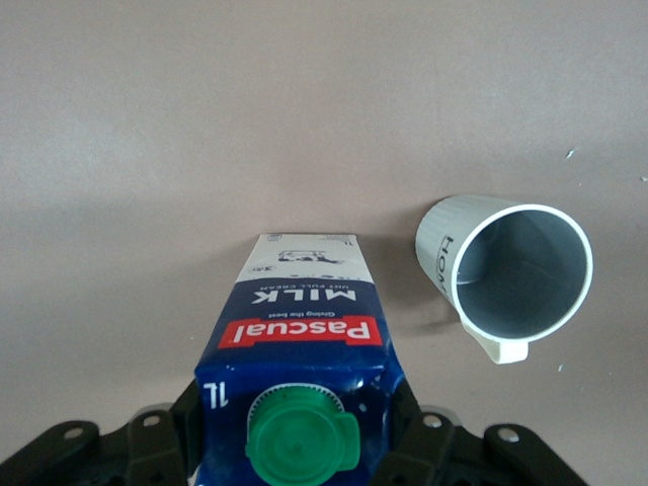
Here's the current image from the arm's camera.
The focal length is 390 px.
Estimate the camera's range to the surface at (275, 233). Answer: 0.309 m
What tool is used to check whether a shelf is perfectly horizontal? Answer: A spirit level.
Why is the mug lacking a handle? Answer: It does have a handle.
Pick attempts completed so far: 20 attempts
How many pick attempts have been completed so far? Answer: 20 pick attempts have been completed so far.
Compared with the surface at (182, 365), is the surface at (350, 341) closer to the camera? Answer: Yes
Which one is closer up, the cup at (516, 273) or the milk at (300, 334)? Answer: The milk
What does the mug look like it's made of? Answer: It looks like it's made of glazed ceramic.
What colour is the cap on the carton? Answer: Green.
